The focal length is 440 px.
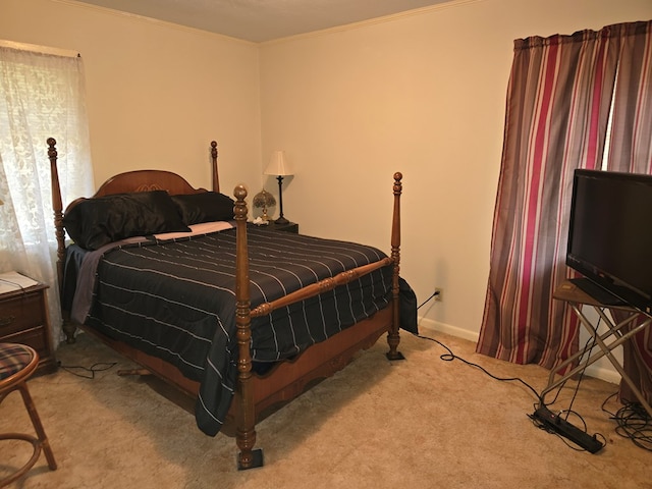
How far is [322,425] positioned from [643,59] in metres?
2.65

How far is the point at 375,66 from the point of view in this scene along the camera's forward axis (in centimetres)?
369

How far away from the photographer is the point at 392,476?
2021 millimetres

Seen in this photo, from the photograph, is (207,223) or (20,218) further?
(207,223)

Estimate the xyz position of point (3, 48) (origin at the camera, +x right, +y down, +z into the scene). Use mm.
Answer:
(-2084, -1267, 2865)

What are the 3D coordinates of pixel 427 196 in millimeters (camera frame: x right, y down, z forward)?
(810, -386, 3541)

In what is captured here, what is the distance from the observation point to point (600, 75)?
2574mm

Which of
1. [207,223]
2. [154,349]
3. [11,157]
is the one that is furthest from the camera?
[207,223]

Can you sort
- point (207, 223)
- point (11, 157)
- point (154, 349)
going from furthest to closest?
point (207, 223) → point (11, 157) → point (154, 349)

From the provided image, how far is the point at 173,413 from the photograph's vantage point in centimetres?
248

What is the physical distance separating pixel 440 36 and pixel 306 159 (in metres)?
1.66

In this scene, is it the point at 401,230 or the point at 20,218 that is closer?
the point at 20,218

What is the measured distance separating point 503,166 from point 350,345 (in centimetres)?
159

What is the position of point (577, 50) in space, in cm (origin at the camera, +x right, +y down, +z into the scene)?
(150, -116, 264)

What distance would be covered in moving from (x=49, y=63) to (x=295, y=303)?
2.49 meters

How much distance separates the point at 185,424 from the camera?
7.82 feet

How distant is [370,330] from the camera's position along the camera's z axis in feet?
9.48

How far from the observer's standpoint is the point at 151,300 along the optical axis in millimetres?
2428

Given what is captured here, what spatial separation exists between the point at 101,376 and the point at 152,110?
7.14 ft

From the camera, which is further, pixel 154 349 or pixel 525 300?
pixel 525 300

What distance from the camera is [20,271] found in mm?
2996

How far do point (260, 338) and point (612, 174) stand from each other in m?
1.93

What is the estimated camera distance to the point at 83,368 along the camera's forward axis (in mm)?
2979
